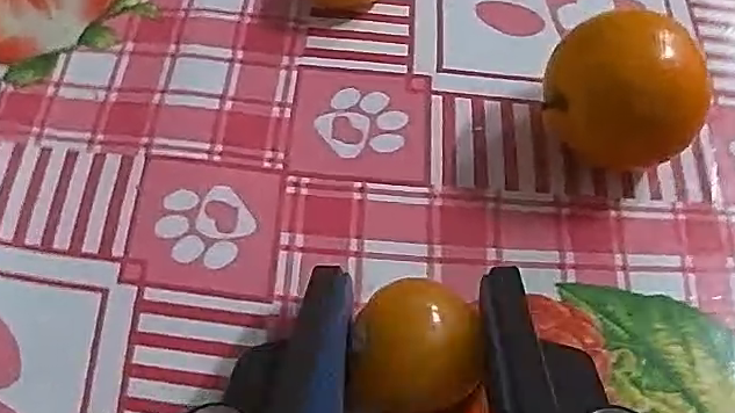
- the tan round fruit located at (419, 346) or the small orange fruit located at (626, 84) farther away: the small orange fruit
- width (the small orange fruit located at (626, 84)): 35 mm
